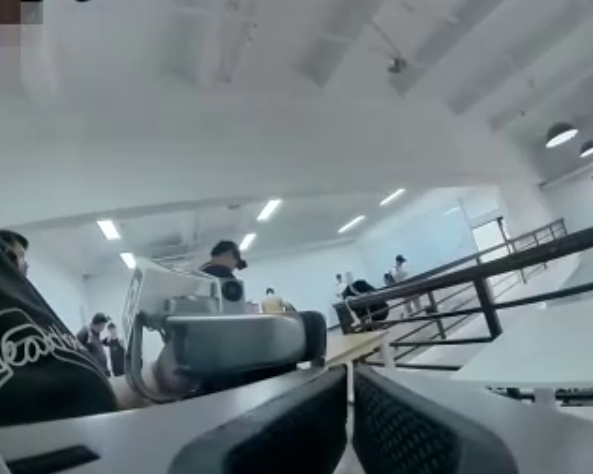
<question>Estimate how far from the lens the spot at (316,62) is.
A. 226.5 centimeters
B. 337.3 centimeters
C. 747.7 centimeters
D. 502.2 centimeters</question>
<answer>B. 337.3 centimeters</answer>
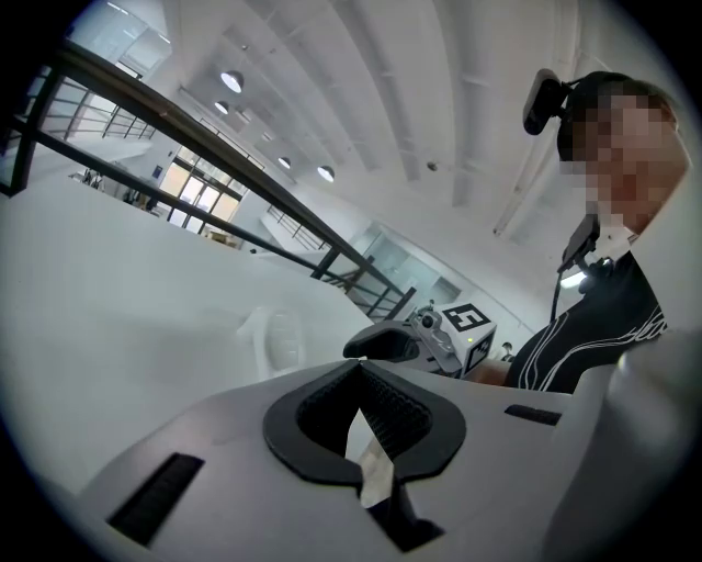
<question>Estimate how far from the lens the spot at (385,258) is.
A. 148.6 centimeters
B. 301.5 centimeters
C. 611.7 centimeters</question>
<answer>C. 611.7 centimeters</answer>
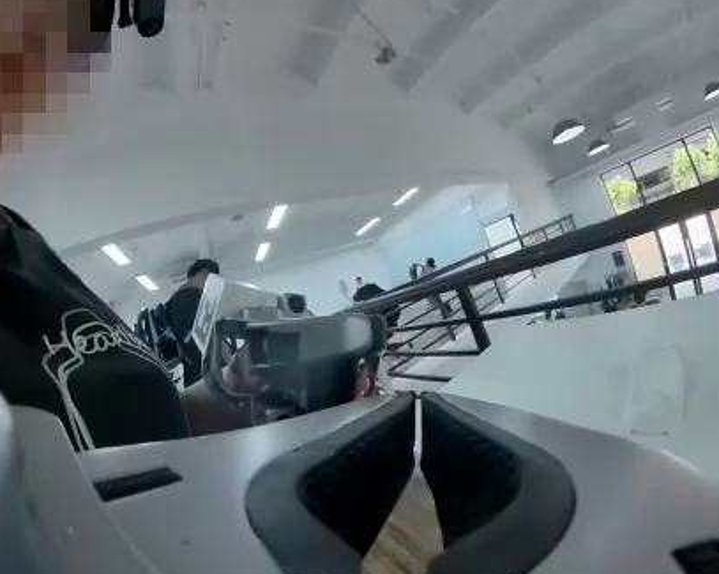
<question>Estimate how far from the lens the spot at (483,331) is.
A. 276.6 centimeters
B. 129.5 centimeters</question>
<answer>B. 129.5 centimeters</answer>
